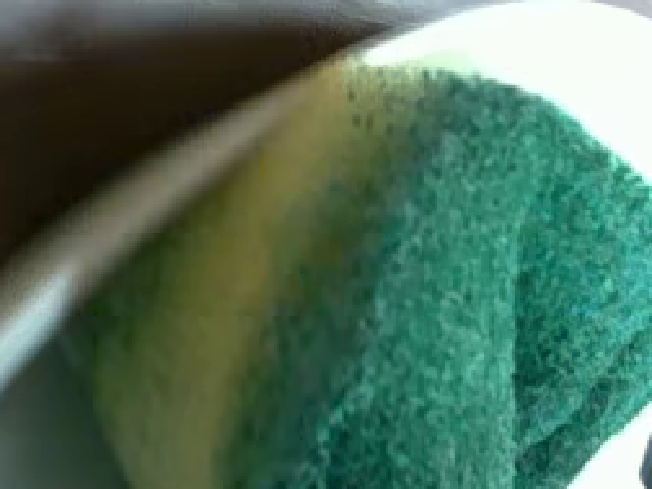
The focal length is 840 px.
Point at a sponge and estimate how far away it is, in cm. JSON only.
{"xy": [451, 389], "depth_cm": 7.3}
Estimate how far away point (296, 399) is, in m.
0.070
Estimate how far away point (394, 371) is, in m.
0.070
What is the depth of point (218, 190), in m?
0.078
